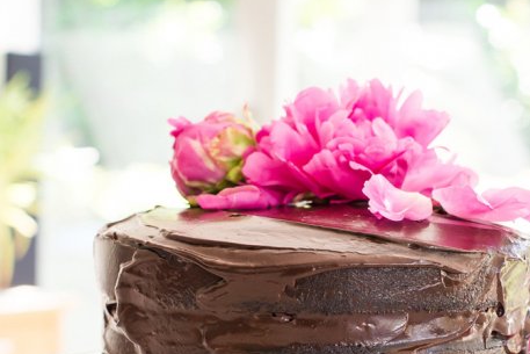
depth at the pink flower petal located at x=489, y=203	38 inches
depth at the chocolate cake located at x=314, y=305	35 inches
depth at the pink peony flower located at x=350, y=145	37 inches
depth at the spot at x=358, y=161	38 inches
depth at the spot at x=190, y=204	40 inches
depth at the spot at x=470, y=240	36 inches
